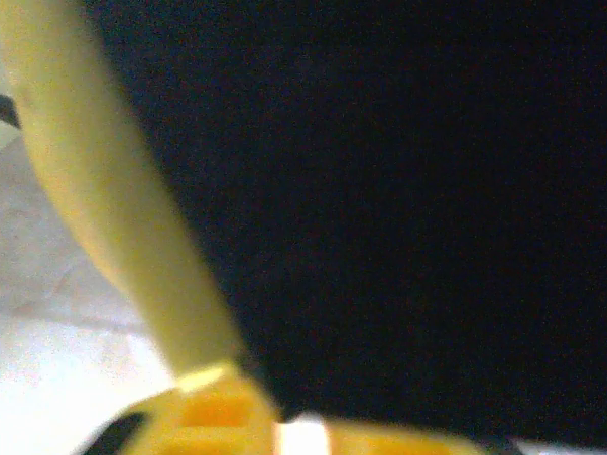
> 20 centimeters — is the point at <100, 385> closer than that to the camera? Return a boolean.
true
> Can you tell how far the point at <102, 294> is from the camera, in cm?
11.6 centimeters
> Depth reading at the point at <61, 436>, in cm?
10.3 centimeters
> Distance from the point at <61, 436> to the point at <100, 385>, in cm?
1.5 centimeters
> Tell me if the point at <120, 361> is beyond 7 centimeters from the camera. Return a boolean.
true
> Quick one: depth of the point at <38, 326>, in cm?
10.8 centimeters
